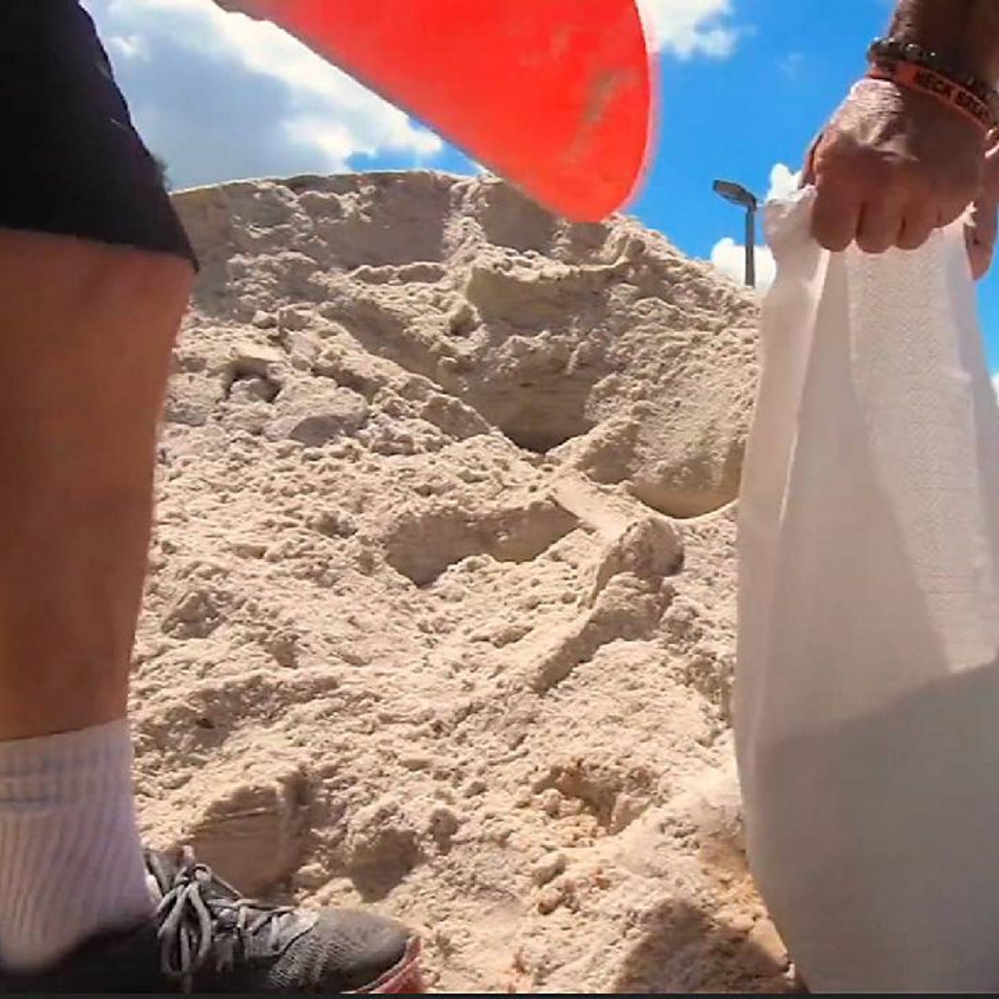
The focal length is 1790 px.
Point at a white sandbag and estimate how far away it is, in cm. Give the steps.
Position in the image: (891, 632)
Edge pixels: (805, 190), (926, 987)
Apparent size = √((926 − 805)² + (987 − 190)²) = 806 px
Physical size ≈ 47.6 cm
Distance = focal length × physical size / apparent size = 1790 × 47.6 / 806 = 105.7 cm
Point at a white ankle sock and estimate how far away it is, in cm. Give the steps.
Position in the image: (54, 842)
Edge pixels: (42, 966), (67, 733)
Apparent size = √((67 − 42)² + (966 − 733)²) = 234 px
Physical size ≈ 13.2 cm
Distance = focal length × physical size / apparent size = 1790 × 13.2 / 234 = 101.0 cm
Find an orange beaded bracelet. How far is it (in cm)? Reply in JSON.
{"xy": [937, 89], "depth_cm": 98.5}
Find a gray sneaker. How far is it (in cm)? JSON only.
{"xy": [212, 948], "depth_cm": 104.2}
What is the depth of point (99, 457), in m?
1.028
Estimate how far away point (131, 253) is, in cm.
101.9
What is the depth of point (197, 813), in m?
1.274
